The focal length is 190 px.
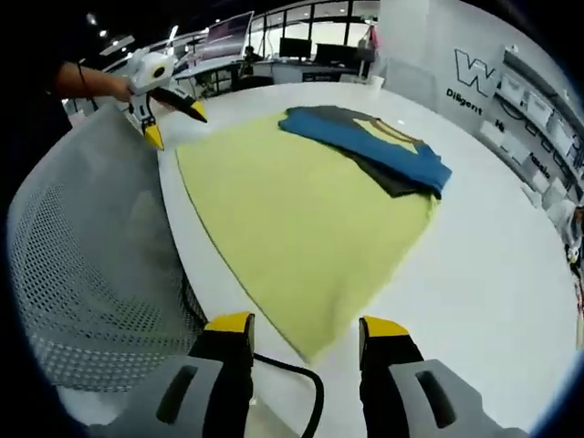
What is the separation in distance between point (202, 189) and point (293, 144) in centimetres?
15.4

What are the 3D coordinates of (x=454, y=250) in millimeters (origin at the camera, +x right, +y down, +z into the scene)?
(180, 27, 175)

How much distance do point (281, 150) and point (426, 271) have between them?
24.5 cm

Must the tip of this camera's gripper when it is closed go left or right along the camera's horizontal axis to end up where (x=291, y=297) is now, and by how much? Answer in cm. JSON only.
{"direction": "left", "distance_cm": 2.0}

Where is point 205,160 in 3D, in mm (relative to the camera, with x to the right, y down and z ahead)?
(-144, -101, 249)

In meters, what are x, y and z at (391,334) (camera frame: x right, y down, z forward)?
(0.046, 0.055, 0.081)

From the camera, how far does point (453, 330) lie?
0.119 meters

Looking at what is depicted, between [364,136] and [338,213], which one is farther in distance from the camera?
[364,136]

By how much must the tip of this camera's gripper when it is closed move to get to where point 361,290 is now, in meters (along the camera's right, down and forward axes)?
(0.036, -0.005, 0.018)

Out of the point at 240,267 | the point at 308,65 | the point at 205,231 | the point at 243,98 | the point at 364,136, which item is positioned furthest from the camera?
the point at 308,65

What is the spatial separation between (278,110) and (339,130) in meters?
0.170

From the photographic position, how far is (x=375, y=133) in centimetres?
33.5

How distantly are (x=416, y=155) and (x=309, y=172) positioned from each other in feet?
0.723

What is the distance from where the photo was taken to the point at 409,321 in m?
0.128

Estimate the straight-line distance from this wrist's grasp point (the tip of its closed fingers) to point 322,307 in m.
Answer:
0.010

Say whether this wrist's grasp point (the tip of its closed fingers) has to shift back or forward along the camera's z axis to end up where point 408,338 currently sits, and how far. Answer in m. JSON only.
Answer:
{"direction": "back", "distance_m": 0.053}

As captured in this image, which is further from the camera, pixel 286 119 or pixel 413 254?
pixel 286 119

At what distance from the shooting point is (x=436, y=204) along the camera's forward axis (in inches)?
8.46

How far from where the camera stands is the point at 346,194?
21.4 centimetres

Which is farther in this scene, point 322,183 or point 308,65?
point 308,65

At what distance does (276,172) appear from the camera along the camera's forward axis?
23.3 centimetres

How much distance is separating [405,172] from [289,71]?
237.6 cm

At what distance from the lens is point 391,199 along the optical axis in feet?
0.710

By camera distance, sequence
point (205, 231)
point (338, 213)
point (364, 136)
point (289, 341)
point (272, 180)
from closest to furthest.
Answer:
point (289, 341) → point (205, 231) → point (338, 213) → point (272, 180) → point (364, 136)

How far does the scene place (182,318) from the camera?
4.70 inches

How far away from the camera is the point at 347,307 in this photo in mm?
136

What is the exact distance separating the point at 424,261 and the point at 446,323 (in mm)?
68
